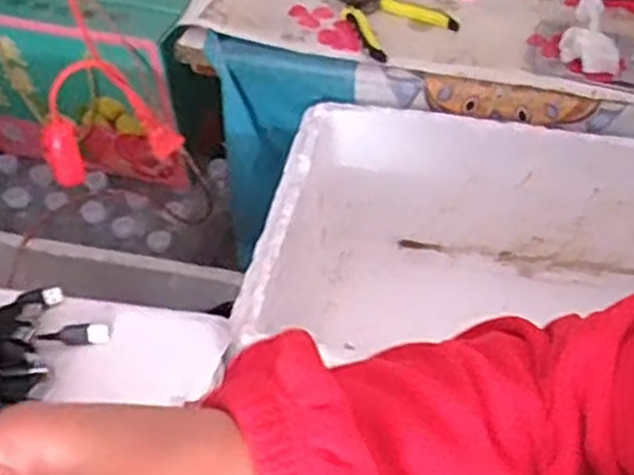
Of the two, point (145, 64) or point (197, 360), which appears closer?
point (197, 360)

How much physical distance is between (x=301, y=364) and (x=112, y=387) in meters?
0.327

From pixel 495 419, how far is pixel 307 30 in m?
0.624

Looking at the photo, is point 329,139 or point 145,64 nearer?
point 329,139

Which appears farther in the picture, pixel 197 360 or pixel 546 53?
pixel 546 53

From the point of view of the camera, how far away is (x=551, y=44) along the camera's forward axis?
834mm

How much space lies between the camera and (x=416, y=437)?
0.324m

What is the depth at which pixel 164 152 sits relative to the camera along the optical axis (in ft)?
2.139

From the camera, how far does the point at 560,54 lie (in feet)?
2.696

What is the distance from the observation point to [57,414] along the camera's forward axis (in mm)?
278

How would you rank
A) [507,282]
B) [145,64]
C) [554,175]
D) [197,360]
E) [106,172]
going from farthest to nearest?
[106,172]
[145,64]
[507,282]
[554,175]
[197,360]

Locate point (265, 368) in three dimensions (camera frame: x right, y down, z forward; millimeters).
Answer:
(-20, 54, 312)

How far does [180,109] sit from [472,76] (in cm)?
50.5

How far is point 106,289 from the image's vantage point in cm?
107.0

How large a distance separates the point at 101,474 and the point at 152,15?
88.7 cm

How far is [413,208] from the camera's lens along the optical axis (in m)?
0.901

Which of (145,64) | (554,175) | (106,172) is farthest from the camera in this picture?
(106,172)

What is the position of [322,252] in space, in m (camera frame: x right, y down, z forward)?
(0.009, 0.019, 0.909)

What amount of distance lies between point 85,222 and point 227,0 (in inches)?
15.86

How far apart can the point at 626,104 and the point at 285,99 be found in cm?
37.6

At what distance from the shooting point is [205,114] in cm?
117.7

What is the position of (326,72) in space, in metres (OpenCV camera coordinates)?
(0.014, -0.176, 0.848)

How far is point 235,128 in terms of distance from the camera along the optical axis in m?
0.928
